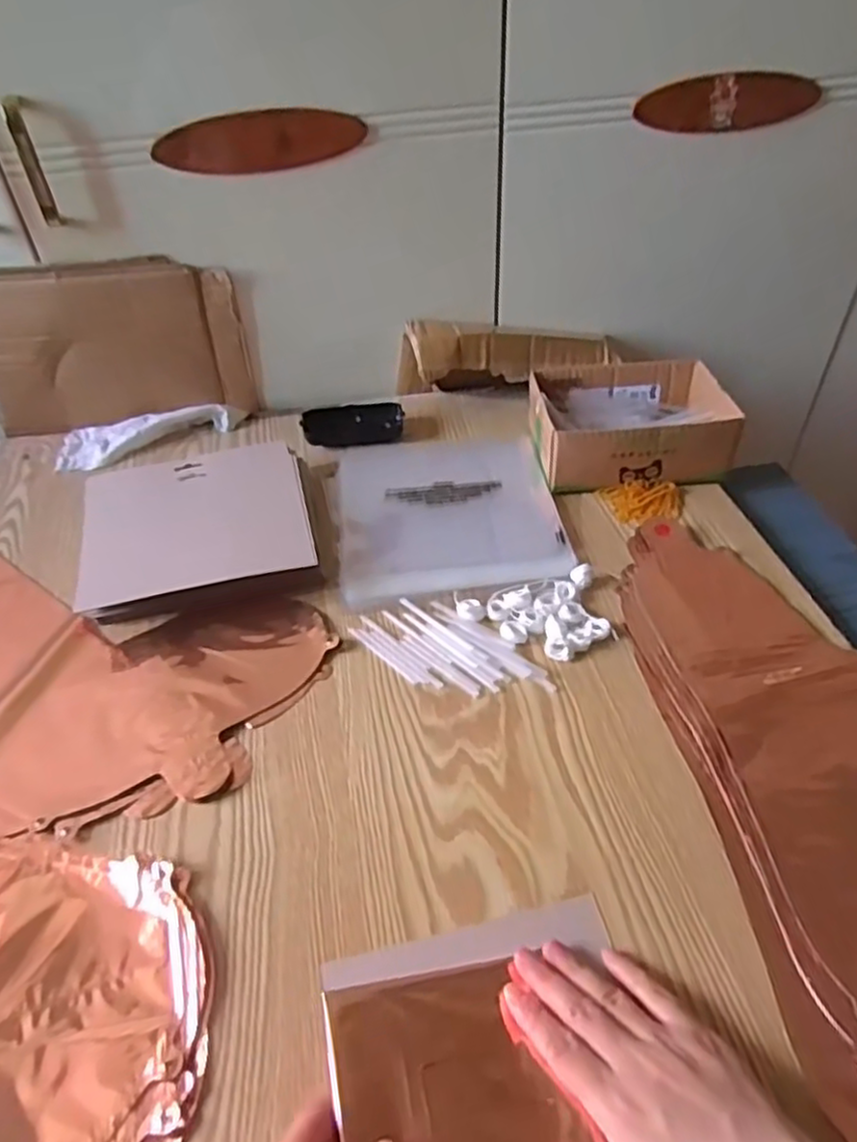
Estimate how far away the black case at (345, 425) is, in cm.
77.2
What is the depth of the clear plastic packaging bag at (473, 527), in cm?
68.4
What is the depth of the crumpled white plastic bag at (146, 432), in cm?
76.3
